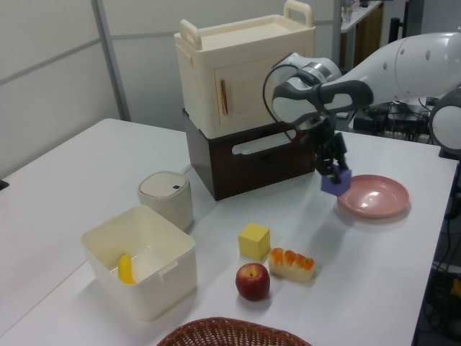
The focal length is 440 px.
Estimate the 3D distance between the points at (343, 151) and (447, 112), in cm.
53.6
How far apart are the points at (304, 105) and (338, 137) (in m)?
0.297
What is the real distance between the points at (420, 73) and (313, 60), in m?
0.315
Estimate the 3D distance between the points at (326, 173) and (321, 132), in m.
0.107
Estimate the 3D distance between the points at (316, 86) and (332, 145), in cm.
29.3
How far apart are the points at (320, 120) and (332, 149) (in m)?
0.106
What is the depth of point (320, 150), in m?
1.121
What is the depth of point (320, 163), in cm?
110.8
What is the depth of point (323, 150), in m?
1.123
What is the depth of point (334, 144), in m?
1.145
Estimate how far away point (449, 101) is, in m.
0.656
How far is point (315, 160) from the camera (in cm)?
111.5
